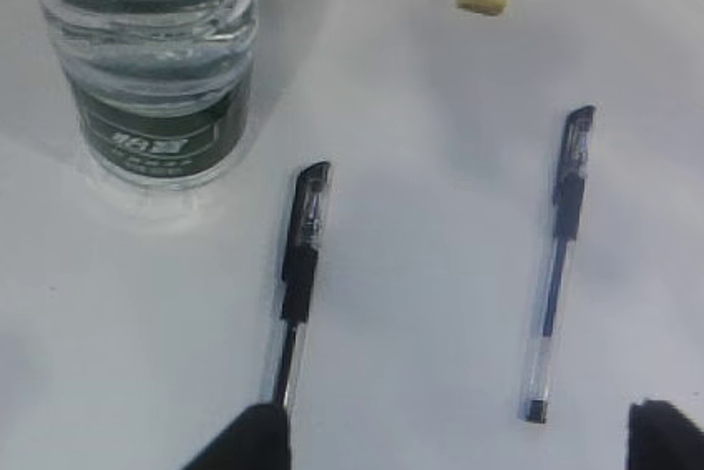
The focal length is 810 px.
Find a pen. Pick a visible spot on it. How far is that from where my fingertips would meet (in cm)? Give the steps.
Where the fingertips would meet: pixel (461, 460), depth ≈ 12.0 cm
Pen: pixel (568, 190), depth ≈ 37.0 cm
Ahead = object depth - fingertip depth = 37.0 - 12.0 = 25.0 cm
Right of the fingertips ≈ 5.3 cm
Down from the fingertips ≈ -5.7 cm
Straight-line distance = sqrt(ahead^2 + right^2 + down^2) = sqrt(25.0^2 + 5.3^2 + (-5.7)^2) = 26.2 cm
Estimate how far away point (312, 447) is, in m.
0.31
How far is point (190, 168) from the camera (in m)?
0.30
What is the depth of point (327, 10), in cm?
36.8
